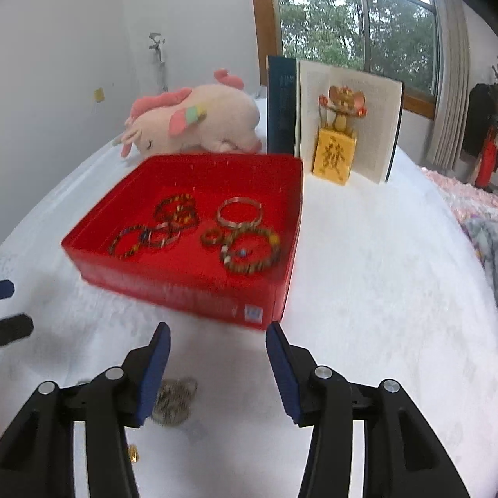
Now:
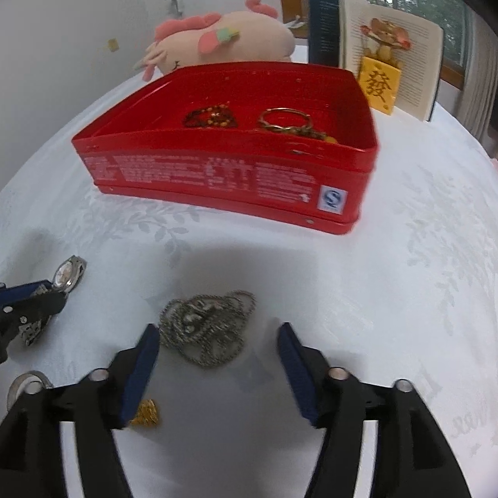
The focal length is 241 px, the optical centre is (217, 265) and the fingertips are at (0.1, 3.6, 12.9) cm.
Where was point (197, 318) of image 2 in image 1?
[160, 394]
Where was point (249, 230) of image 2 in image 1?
[198, 330]
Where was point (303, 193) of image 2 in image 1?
[235, 305]
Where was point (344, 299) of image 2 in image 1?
[263, 384]
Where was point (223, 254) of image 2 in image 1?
[178, 349]
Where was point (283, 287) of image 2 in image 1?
[218, 375]
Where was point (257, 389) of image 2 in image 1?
[199, 442]
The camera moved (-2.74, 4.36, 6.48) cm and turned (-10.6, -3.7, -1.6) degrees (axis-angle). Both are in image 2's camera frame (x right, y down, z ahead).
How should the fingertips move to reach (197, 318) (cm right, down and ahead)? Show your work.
Match in image 1: (160, 394)
Lens distortion: too large to triangulate
Depth by eye ≈ 13.6 cm
Right of the camera = (x - centre x) × depth / focal length = (197 - 217) × 13.6 / 241 = -1.1 cm
Down from the camera = (y - centre y) × depth / focal length = (318 - 265) × 13.6 / 241 = 3.0 cm
From the fingertips = (right, down, depth) - fingertips = (-1.1, 3.0, 13.6) - (0.1, 3.6, 12.9) = (-1.2, -0.6, 0.7) cm
Would closing now pinch that exact spot? maybe
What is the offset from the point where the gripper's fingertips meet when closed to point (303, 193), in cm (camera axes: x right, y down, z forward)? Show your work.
Match in image 1: (235, 305)
Lens distortion: too large to triangulate
Depth by eye ≈ 13.4 cm
Right of the camera ≈ 5.2 cm
Down from the camera ≈ -4.4 cm
From the fingertips = (right, down, depth) - fingertips = (5.2, -4.4, 13.4) - (0.1, 3.6, 12.9) = (5.1, -8.0, 0.5) cm
Would closing now pinch that exact spot? no
